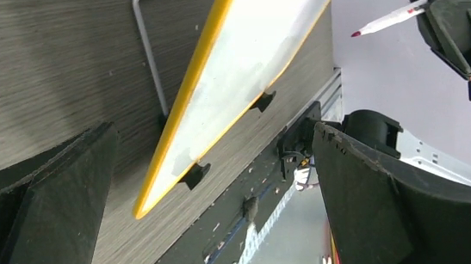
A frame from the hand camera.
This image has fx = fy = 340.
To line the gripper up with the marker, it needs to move 5 inches to the right.
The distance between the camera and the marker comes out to 10 inches.
